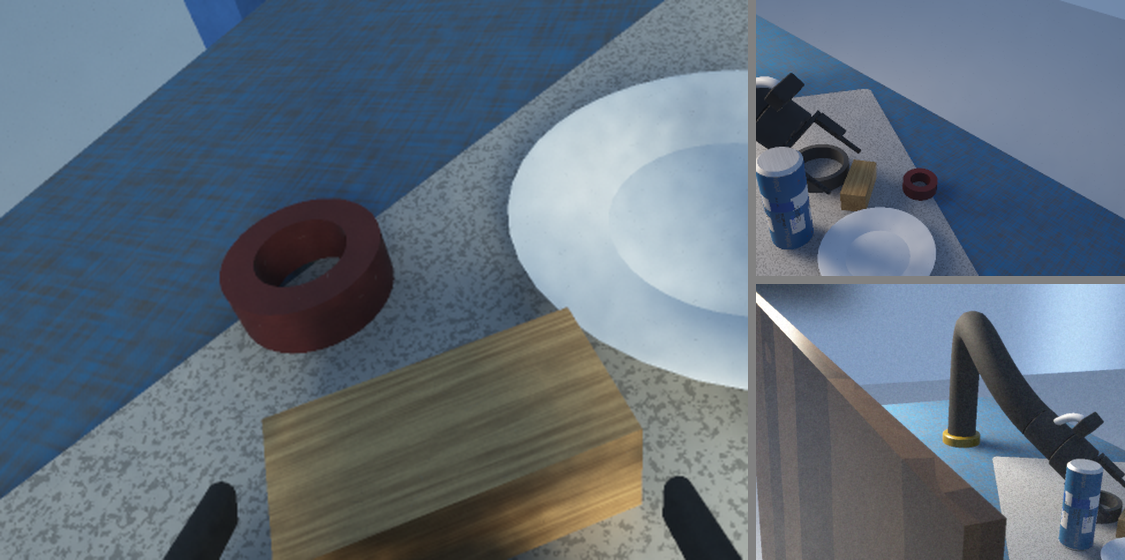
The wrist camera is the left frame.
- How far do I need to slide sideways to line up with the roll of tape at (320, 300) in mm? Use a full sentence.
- Compared with the fingertips, the roll of tape at (320, 300) sits off to the side by 39 mm to the left.
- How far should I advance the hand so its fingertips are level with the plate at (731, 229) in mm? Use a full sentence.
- The gripper's remaining advance to be level with the plate at (731, 229) is 92 mm.
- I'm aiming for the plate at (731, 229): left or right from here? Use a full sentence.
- With the gripper as reference, the plate at (731, 229) sits to the right.
